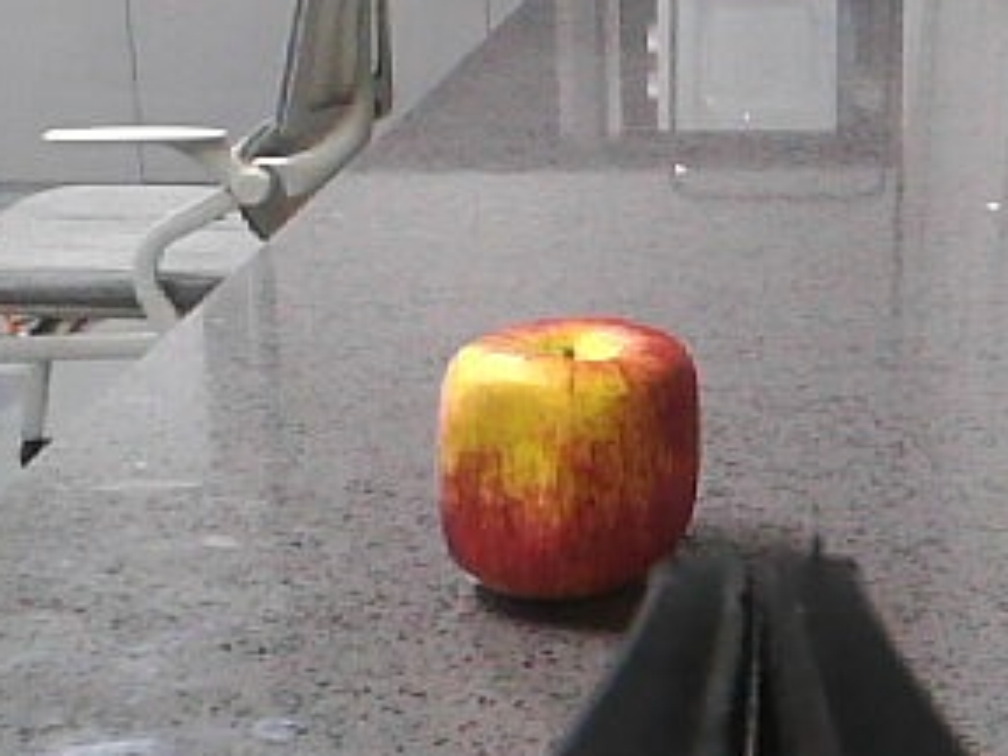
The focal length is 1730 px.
Side to side, the width of the apple is about 2.6 inches.
